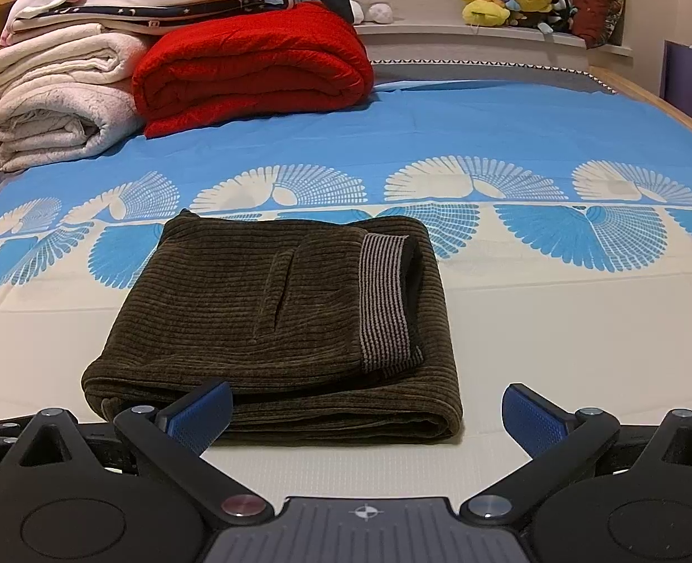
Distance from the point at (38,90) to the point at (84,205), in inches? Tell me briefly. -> Going straight from the point at (84,205) to the point at (38,90) covers 19.7 in.
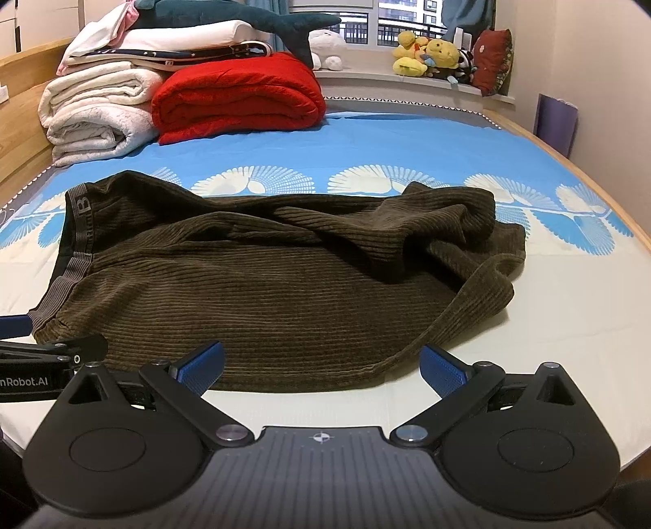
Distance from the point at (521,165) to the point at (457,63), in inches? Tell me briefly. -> Going straight from the point at (457,63) to the point at (521,165) covers 32.4 in.
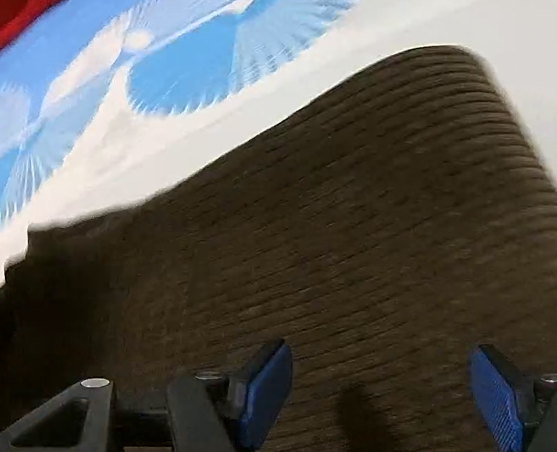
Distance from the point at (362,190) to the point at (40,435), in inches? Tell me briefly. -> Going straight from the point at (40,435) to the point at (362,190) covers 6.4 in.
